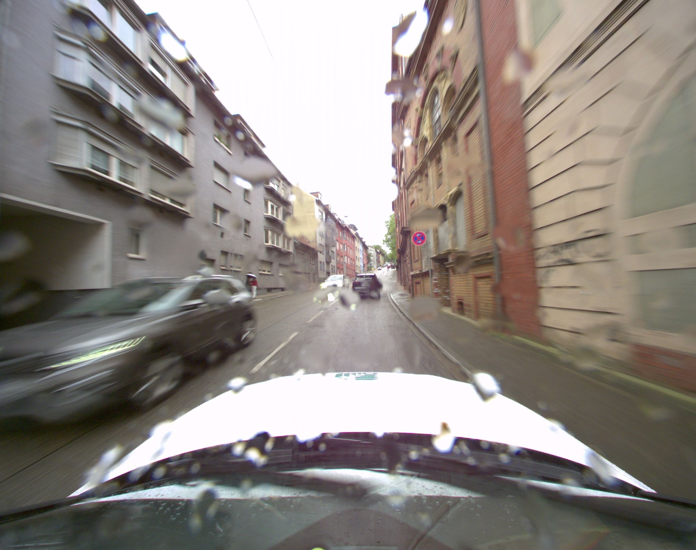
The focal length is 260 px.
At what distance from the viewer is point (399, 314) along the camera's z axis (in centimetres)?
1002

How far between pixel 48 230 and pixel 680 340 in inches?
651

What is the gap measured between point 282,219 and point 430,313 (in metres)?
20.8

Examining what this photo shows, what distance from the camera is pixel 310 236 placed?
129 ft

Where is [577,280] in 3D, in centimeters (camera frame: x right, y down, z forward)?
(351, 11, 407)

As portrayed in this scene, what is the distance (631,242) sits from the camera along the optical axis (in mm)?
3293

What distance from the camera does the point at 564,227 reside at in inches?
168

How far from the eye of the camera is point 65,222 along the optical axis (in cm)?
964

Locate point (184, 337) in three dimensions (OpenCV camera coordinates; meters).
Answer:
(-2.38, 0.90, 3.68)

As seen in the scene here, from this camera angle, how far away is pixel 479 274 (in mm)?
6924

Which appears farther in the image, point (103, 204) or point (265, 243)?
point (265, 243)

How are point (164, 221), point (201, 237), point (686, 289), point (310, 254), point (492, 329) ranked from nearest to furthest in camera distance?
point (686, 289) → point (492, 329) → point (164, 221) → point (201, 237) → point (310, 254)

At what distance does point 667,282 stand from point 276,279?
2506 cm

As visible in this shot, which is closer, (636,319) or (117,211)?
(636,319)

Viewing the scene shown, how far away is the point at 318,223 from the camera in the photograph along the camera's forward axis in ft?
133

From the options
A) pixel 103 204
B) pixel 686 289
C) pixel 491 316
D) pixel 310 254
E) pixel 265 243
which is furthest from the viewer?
pixel 310 254

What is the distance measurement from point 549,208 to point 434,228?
6.04 meters

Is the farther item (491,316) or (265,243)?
(265,243)

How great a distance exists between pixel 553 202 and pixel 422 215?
763cm

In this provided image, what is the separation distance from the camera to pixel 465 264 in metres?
7.88

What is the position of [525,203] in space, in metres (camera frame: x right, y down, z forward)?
(3.39, -1.36, 5.11)

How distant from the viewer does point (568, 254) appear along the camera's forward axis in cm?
421

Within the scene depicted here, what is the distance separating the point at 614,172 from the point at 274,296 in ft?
65.4
